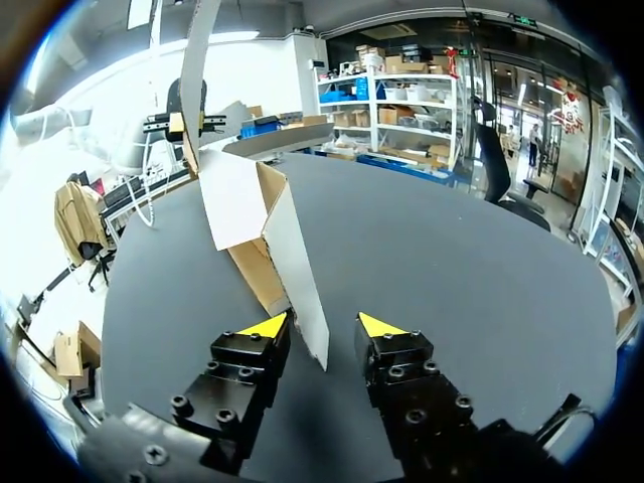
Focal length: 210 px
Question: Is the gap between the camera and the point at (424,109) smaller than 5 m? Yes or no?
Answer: Yes.

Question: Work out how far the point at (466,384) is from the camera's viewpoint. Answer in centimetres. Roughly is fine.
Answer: Around 11 cm.

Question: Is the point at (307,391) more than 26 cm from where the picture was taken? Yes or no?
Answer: No.

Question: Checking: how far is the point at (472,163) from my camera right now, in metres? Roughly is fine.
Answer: Around 1.83 m.

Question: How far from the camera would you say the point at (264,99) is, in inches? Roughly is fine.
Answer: Around 112 in.

